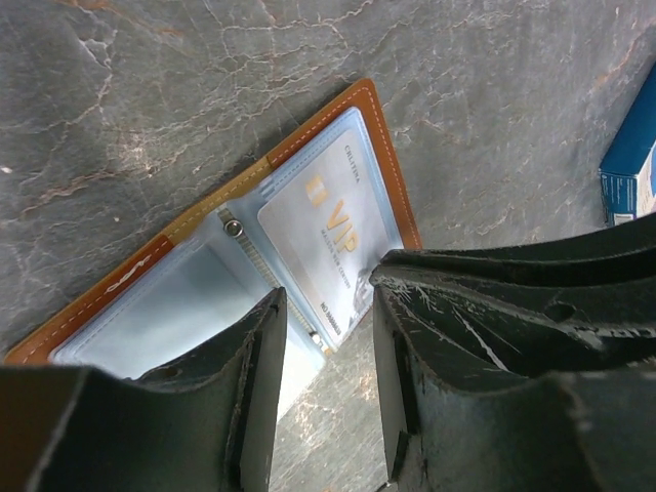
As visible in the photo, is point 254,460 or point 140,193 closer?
point 254,460

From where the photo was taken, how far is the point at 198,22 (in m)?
0.121

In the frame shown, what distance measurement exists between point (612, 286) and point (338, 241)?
0.102 m

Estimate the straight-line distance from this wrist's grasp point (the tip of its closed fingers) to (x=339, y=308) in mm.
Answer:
43

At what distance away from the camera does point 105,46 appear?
0.353 ft

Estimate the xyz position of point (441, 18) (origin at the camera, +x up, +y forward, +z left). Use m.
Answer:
(0.108, 0.188, -0.051)

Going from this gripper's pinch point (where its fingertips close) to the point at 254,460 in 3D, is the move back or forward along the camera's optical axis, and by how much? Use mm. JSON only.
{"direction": "back", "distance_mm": 62}

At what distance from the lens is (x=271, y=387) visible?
10.9 centimetres

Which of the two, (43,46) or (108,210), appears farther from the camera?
(108,210)

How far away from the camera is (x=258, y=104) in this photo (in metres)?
0.142

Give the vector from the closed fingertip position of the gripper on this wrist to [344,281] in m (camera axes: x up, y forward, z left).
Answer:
(0.004, 0.038, -0.007)

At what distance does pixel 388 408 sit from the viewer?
10.8 cm

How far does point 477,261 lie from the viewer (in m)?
0.170

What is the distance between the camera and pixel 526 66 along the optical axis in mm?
249

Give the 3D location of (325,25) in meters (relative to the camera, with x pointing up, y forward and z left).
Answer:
(0.083, 0.149, 0.003)

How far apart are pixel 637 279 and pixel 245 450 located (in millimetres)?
142

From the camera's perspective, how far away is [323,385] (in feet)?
0.698

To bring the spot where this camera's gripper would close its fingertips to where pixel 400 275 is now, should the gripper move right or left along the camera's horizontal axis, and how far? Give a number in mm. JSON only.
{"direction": "right", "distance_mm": 31}

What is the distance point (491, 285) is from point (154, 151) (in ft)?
0.427

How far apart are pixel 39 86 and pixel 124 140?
0.023 meters

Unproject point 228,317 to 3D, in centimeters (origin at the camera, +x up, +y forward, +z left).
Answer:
(-2.6, 14.9, 3.9)

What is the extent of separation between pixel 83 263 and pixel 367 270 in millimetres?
119

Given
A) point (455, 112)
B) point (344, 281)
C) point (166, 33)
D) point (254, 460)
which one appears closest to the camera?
point (254, 460)

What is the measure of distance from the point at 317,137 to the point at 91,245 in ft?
0.282

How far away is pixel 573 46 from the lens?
0.283 m

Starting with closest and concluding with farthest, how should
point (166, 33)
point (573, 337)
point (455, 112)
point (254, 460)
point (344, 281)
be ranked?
point (254, 460)
point (166, 33)
point (573, 337)
point (344, 281)
point (455, 112)
